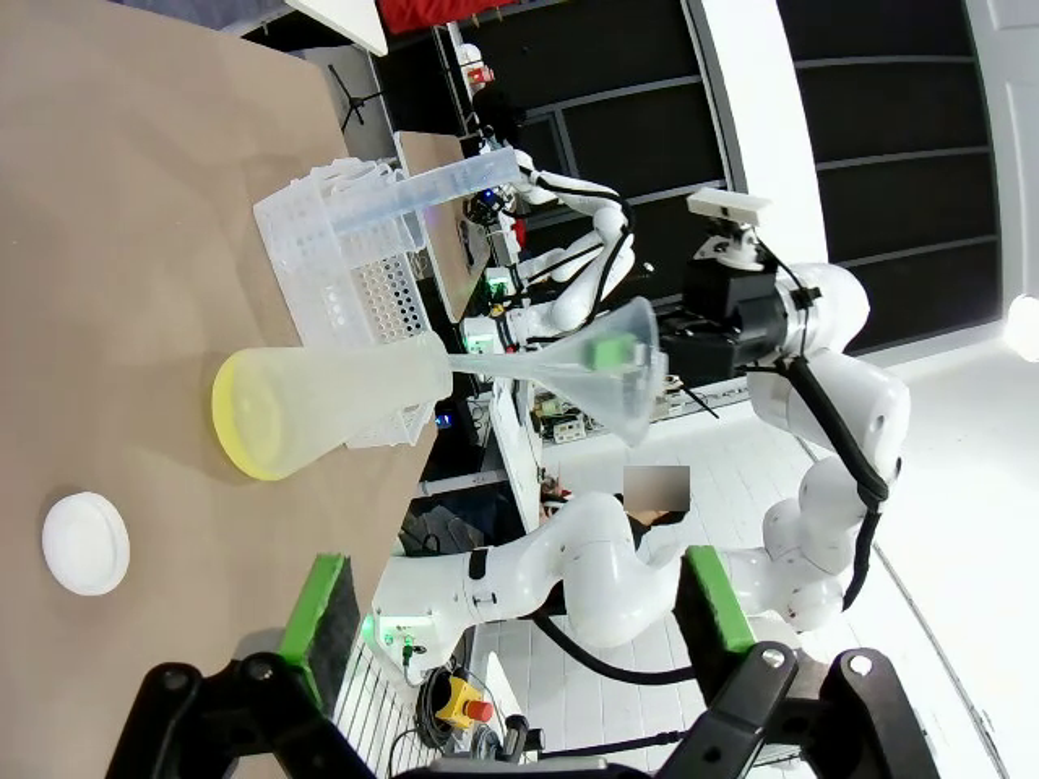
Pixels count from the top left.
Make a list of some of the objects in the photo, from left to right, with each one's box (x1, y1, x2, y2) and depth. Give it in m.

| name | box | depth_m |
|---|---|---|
| white round lid | [42, 492, 130, 596] | 0.235 |
| white plastic basket | [253, 161, 433, 448] | 0.515 |

